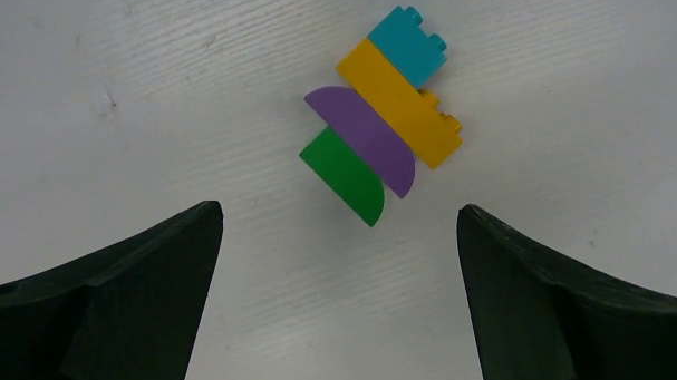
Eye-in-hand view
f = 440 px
(1) Does the end effector have to travel left to line up with the teal lego at pixel (415,52)?
Solution: no
(2) How much does the wrist need to advance for the fingertips to be even with the teal lego at pixel (415,52)? Tell me briefly.
Solution: Looks like 73 mm.
(3) What is the lateral distance, with direction, from the gripper tips to the plain yellow lego at pixel (407,108)? Tell me briefly.
Solution: Close to 29 mm to the right.
(4) Determine the left-right offset of the purple rounded brick from the fingertips. Tell me briefly.
Solution: Around 3 mm to the right.
(5) What is the projected distance from the fingertips to the plain yellow lego at pixel (407,108) along the approach direction? Tell me briefly.
Solution: Estimated 58 mm.
(6) In the direction the gripper is pointing, how far off is the purple rounded brick? Tell me briefly.
Solution: About 56 mm.
